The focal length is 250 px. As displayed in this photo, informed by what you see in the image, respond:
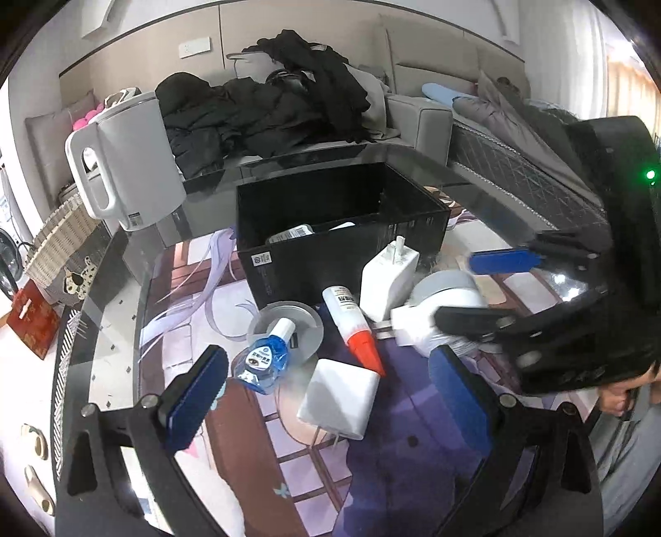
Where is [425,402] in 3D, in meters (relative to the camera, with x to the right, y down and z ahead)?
(0.068, 0.090, 0.154)

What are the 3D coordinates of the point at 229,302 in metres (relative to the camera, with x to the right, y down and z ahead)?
(-0.093, 0.027, 0.225)

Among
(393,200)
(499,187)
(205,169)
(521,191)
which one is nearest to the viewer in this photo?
(393,200)

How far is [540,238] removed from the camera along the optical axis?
148mm

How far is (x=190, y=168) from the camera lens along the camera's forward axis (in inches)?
25.99

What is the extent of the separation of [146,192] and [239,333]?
319 millimetres

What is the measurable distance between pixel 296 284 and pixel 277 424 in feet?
0.348

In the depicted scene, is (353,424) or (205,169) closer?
(353,424)

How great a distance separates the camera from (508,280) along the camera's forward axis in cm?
23.1

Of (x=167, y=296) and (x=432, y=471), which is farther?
(x=167, y=296)

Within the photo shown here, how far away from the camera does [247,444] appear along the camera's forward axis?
5.34 inches

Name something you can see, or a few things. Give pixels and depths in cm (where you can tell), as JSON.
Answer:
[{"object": "upright white charger", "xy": [388, 281], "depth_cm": 16.6}, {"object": "wicker basket", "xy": [62, 231]}, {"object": "red box", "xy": [33, 322]}, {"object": "blue bottle", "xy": [260, 359], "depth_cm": 14.5}, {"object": "white kettle", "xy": [128, 165], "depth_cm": 27.7}, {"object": "black box", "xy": [343, 264], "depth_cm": 20.0}]

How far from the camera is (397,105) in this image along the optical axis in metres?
0.860

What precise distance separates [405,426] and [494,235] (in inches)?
10.88

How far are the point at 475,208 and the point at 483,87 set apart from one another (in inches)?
36.98

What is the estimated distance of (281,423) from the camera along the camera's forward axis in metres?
0.148

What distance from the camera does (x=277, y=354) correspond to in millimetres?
152

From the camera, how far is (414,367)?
17.4 centimetres
